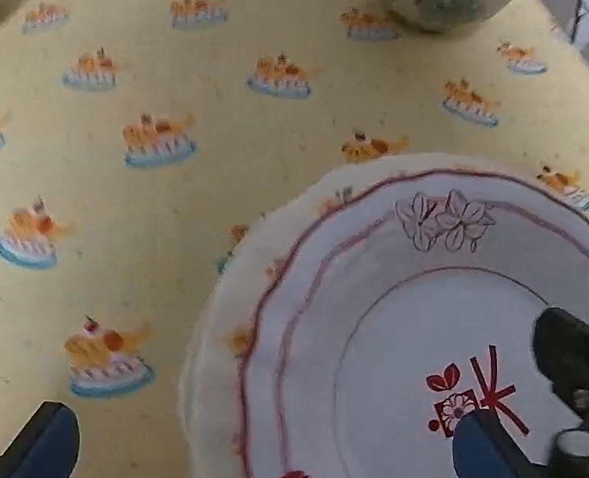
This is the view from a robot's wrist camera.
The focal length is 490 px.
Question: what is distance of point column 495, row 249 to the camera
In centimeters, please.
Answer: 18.8 centimeters

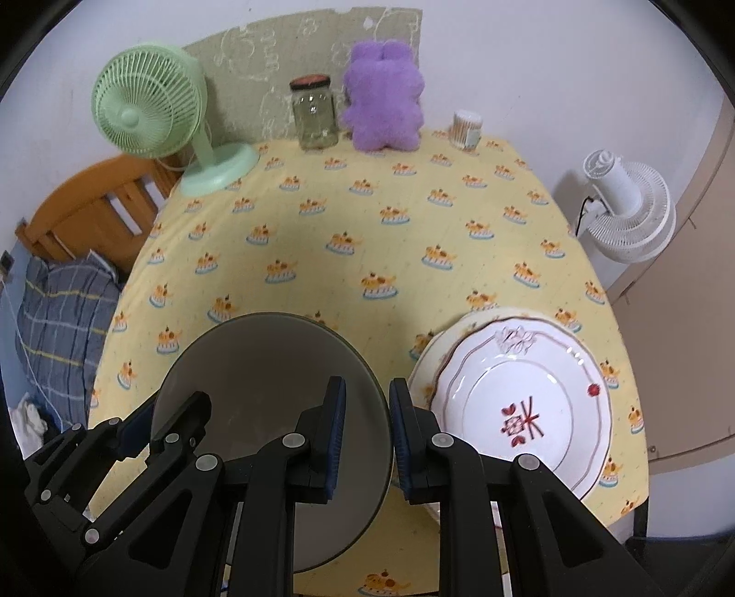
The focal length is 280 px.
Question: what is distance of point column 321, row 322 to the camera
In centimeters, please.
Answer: 28.6 centimeters

